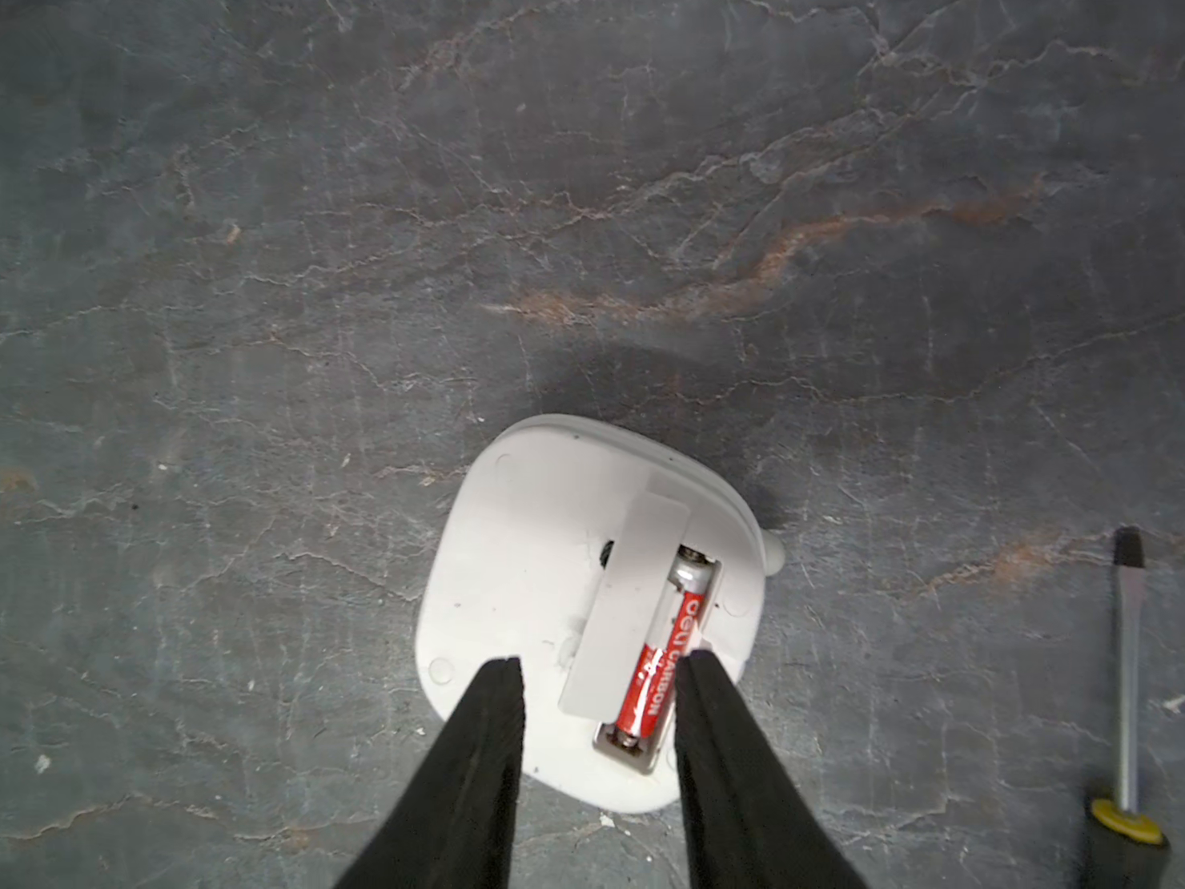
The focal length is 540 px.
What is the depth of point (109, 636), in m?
0.22
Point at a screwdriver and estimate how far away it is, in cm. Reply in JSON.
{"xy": [1124, 840], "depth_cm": 14.7}
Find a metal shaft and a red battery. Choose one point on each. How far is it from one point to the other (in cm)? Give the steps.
Metal shaft: at (1130, 573), depth ≈ 15.5 cm
Red battery: at (670, 633), depth ≈ 14.1 cm
Difference across the image ≈ 13.6 cm
Depth difference = 15.5 − 14.1 = 1.4 cm
Straight-line distance = √(difference across the image² + depth difference²) = √(13.6² + 1.4²) = 13.7 cm
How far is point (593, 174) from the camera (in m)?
0.18
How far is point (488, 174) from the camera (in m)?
0.19
